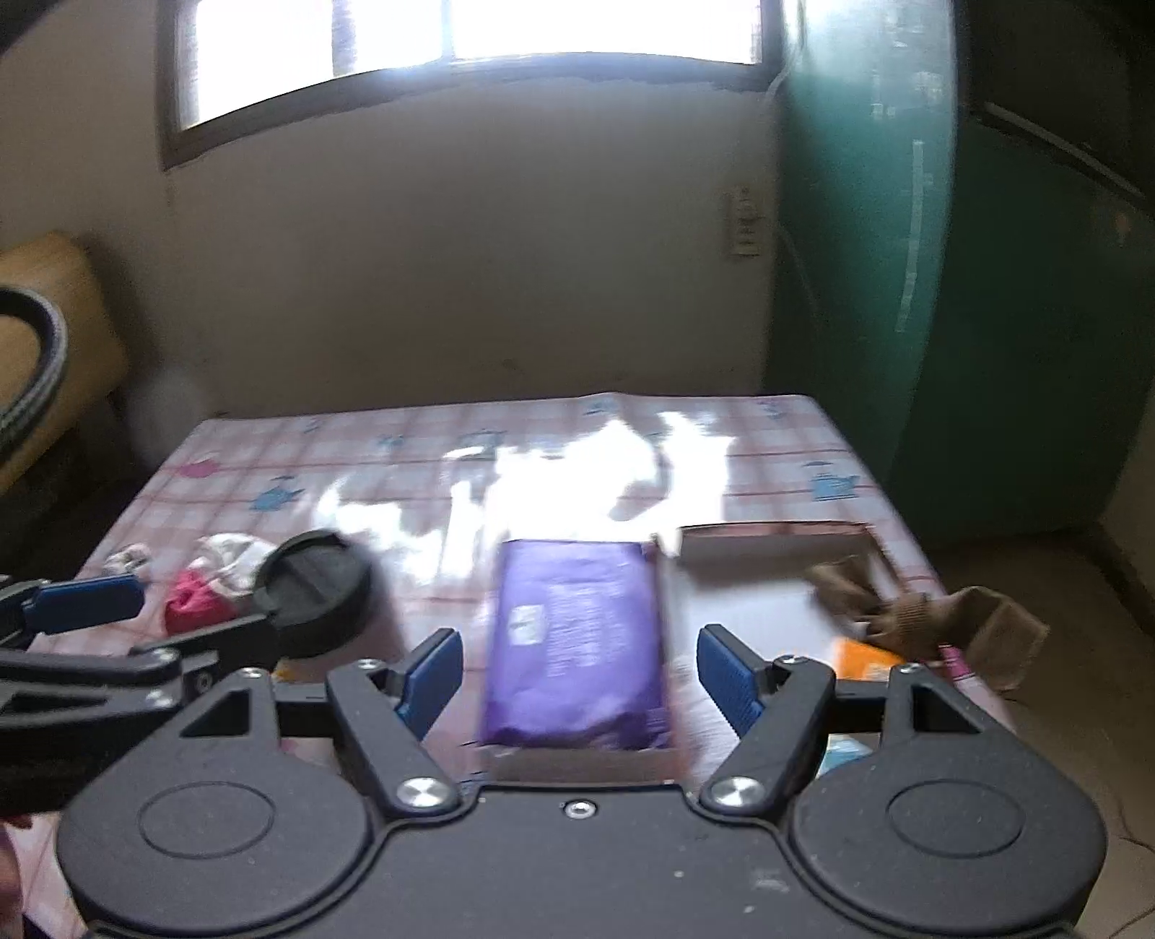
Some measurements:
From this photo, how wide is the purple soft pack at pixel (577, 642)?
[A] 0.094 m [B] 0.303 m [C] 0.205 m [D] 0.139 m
A
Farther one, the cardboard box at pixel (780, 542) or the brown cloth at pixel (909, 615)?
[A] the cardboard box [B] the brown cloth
A
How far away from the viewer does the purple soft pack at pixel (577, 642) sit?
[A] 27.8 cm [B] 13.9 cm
A
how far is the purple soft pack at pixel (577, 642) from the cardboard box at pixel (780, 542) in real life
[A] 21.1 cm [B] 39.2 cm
A
